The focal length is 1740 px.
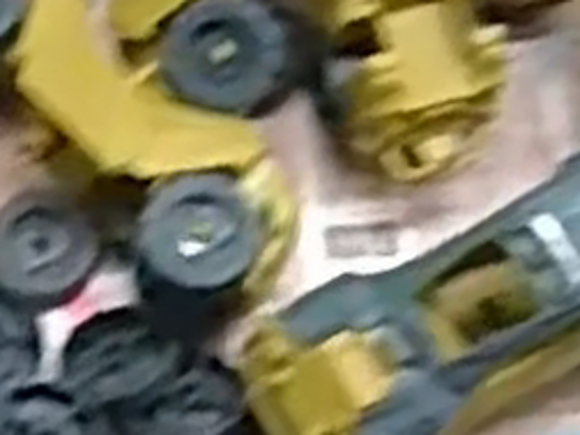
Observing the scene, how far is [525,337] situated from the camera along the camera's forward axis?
1.774ft

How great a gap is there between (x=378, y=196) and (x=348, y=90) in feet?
0.18

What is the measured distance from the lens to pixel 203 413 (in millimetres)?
573

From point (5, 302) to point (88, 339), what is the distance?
0.03m

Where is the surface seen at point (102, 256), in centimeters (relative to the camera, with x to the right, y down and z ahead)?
(-6.5, 1.4, 60.6)

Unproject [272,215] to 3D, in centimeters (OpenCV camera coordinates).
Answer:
(-0.6, -0.1, 56.0)

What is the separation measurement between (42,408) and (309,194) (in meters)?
0.13

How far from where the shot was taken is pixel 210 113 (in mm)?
581

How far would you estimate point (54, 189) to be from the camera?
598 mm

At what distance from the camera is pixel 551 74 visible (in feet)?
2.14

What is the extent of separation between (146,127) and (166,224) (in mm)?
35

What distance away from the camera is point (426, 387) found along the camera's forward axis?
1.771 feet

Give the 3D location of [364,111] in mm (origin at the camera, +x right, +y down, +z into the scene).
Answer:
(25, -35, 583)

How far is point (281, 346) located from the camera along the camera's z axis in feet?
1.81

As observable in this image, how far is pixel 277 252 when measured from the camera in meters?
0.56

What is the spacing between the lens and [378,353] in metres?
0.54
